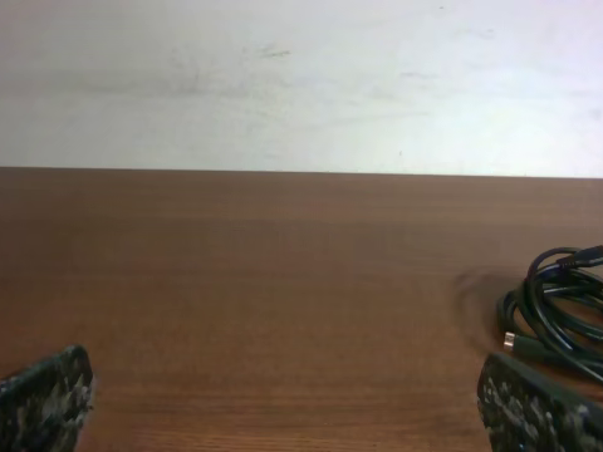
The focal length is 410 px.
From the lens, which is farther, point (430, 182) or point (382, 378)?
point (430, 182)

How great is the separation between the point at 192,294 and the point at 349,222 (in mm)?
210

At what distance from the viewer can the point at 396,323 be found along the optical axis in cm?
35.0

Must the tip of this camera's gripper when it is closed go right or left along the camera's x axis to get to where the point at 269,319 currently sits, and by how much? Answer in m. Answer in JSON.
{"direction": "left", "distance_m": 0.025}

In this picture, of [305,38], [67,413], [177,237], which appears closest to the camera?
[67,413]

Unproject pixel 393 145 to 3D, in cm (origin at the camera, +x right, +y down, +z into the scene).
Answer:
(13.7, -12.1, 61.1)

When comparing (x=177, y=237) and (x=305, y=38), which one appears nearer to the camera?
(x=177, y=237)

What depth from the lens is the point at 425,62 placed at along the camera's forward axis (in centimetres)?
55.2

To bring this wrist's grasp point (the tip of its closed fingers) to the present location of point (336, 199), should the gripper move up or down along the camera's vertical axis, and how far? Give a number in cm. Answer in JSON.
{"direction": "up", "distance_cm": 7.0}

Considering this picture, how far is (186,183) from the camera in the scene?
1.936ft

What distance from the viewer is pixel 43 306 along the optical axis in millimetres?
359

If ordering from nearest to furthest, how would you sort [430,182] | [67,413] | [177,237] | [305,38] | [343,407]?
[67,413] < [343,407] < [177,237] < [305,38] < [430,182]

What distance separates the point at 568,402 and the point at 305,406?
233 millimetres

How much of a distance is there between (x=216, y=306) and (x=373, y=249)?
0.182 m

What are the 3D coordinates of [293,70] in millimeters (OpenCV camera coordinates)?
(-11, -214, 561)

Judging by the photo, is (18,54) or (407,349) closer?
(407,349)

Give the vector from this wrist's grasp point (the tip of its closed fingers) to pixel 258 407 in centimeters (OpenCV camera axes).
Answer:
(-2.7, 9.0, 18.2)

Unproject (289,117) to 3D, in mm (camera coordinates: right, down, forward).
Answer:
(-18, -158, 593)

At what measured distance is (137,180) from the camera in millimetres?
601

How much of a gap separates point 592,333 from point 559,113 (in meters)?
0.393

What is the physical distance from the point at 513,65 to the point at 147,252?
52.7 cm

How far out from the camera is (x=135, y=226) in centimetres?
48.4

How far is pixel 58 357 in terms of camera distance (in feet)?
0.266

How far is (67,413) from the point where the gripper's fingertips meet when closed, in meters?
0.048

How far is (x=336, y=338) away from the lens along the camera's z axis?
0.334 metres

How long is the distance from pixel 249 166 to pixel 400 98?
0.243m

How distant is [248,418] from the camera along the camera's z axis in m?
0.270
